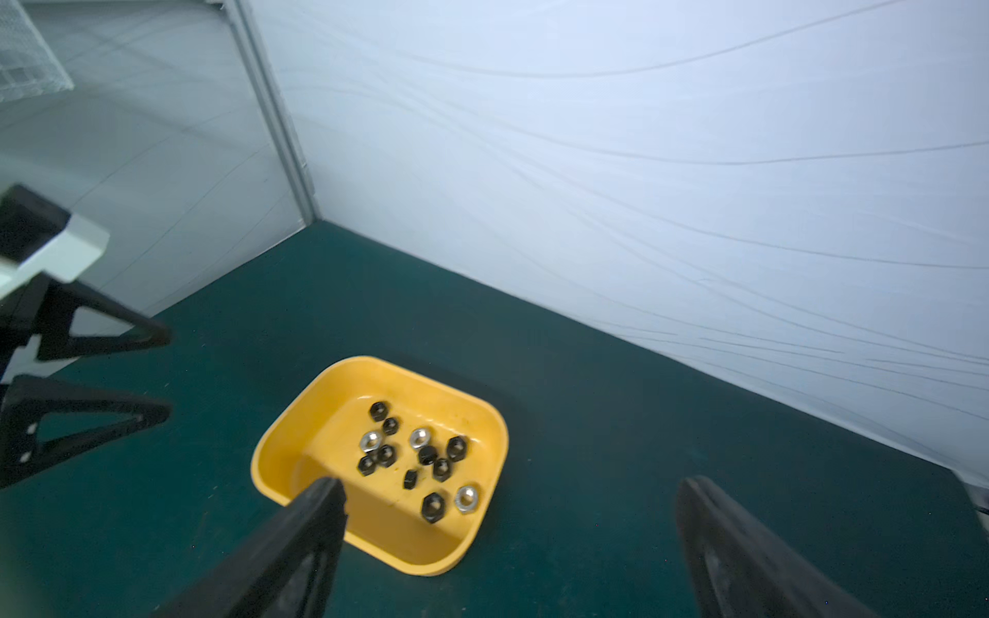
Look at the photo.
jaws-to-silver nut located at (465, 500) translation	Left by 0.048 m, then down by 0.277 m, then forward by 0.196 m.
the larger black nut located at (379, 408) offset left or right of the gripper	Left by 0.174 m.
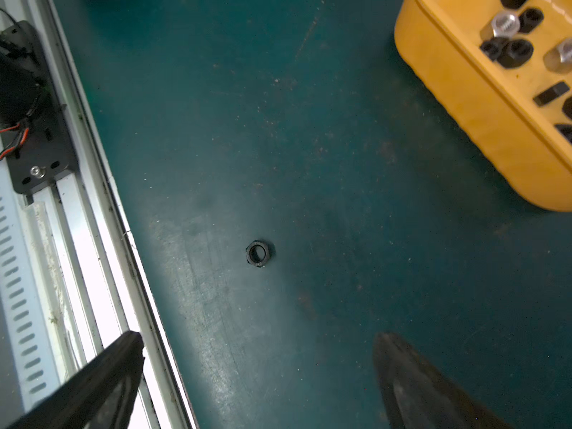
jaws-to-yellow storage box located at (486, 94) translation	Right by 0.181 m, then up by 0.079 m, then forward by 0.146 m.
the black nut located at (519, 49) offset left or right of the gripper	Right by 0.246 m.
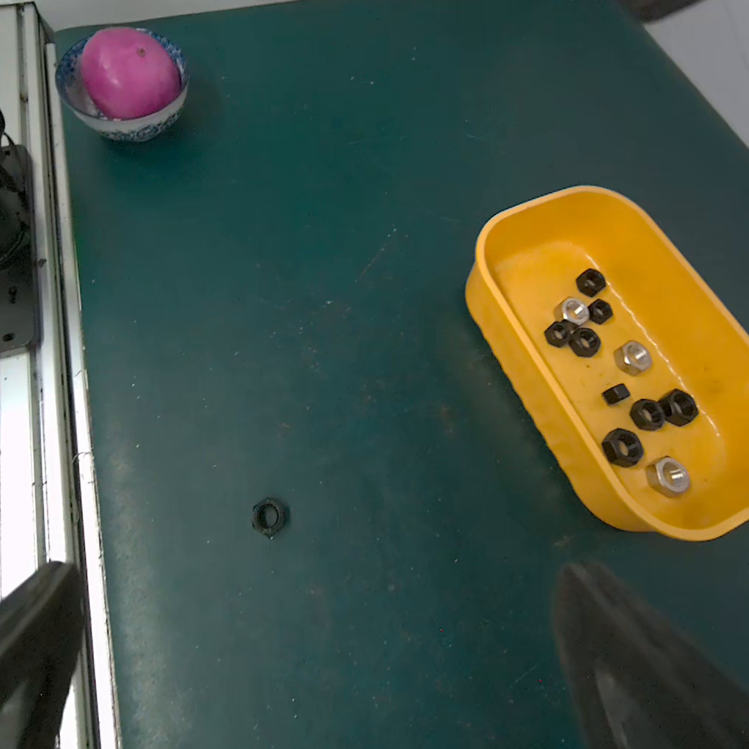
jaws-to-blue-patterned bowl located at (141, 128) translation	Left by 0.155 m, then up by 0.029 m, then forward by 0.398 m.
the larger black nut located at (645, 415) offset left or right of the gripper	Right by 0.266 m.
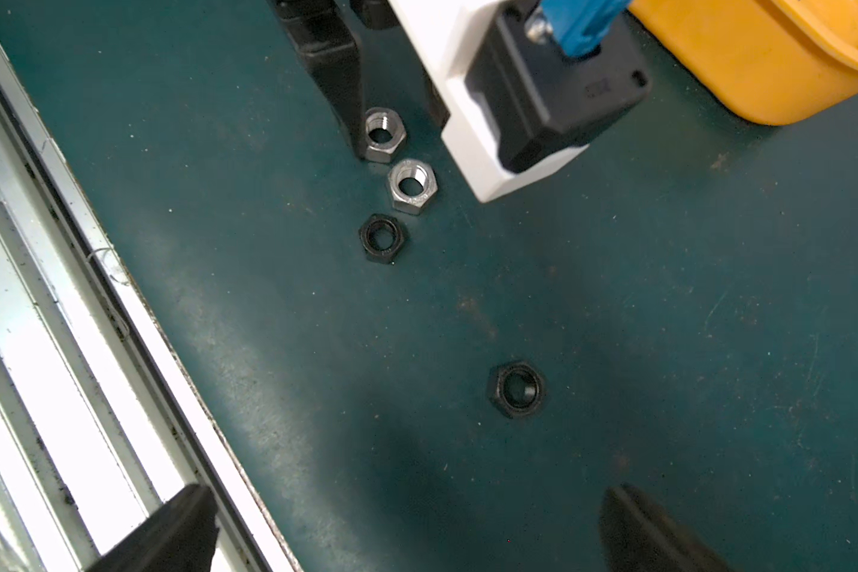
jaws-to-silver nut located at (415, 171) translation	Right by 0.005 m, then up by 0.040 m, then forward by 0.157 m.
the black nut located at (515, 390) offset left or right of the gripper	Right by 0.056 m.
